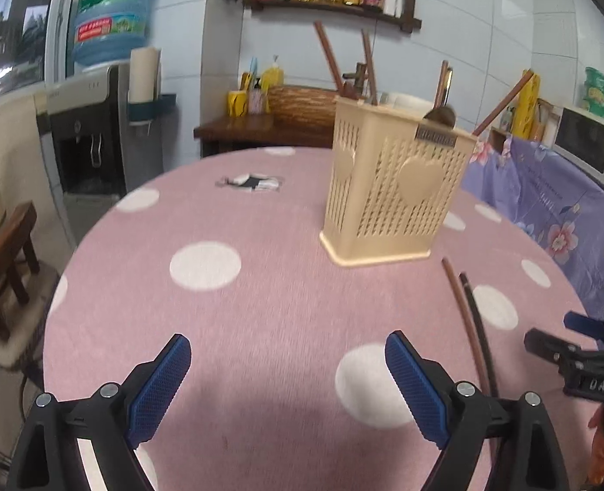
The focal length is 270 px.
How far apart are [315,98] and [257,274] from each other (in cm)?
67.3

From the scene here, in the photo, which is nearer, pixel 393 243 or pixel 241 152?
pixel 393 243

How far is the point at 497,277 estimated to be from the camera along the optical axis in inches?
11.26

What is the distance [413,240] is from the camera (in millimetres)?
275

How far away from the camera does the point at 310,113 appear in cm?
75.3

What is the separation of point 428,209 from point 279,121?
756mm

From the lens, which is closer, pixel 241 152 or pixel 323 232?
pixel 323 232

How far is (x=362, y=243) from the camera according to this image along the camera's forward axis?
25.5 cm

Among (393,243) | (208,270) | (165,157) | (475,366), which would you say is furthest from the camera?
(165,157)

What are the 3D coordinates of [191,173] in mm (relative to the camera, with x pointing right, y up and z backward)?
(-189, 128, -423)

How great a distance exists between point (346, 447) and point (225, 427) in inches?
2.90

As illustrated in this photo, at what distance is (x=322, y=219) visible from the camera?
337 mm

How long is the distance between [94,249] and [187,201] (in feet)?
0.477

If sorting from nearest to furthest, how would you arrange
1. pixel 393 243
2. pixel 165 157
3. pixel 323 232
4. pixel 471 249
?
pixel 393 243 → pixel 323 232 → pixel 471 249 → pixel 165 157

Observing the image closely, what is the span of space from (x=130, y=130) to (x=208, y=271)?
0.689 m

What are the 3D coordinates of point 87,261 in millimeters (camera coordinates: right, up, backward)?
(-231, -13, -219)

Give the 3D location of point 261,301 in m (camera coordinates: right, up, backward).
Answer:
(-0.033, -0.046, -0.214)

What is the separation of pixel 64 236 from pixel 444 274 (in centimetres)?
115.5

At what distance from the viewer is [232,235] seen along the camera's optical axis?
286 mm

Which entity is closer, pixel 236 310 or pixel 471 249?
pixel 236 310

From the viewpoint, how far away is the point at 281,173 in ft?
1.491

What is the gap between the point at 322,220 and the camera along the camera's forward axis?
1.107 feet

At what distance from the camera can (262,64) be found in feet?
3.267
